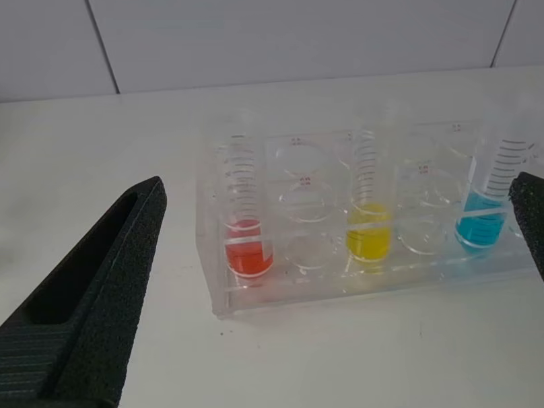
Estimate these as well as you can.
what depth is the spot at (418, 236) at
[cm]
Roughly 31.1 centimetres.
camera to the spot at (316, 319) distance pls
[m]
Roughly 0.280 metres.
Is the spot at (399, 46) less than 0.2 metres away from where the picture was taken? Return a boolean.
false
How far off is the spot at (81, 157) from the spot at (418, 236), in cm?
28.9 centimetres
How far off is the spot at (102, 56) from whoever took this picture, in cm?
Maybe 41.6 centimetres.
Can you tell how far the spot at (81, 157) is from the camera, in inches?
The depth is 15.3 inches.
